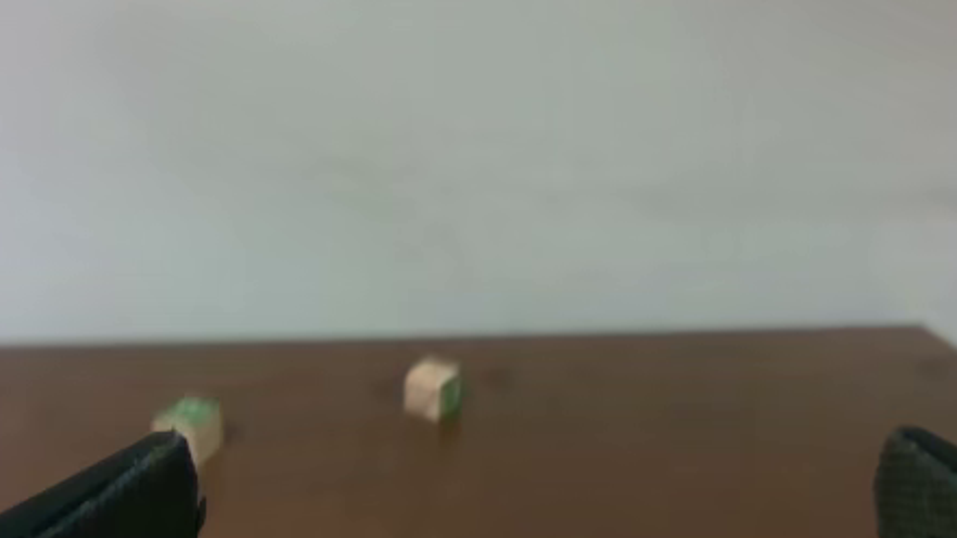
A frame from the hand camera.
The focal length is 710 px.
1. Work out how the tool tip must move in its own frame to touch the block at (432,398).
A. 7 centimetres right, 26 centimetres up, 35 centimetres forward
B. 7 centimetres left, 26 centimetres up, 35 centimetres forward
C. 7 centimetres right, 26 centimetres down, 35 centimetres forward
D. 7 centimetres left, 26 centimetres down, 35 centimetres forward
D
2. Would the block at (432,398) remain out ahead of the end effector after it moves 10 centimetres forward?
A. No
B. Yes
B
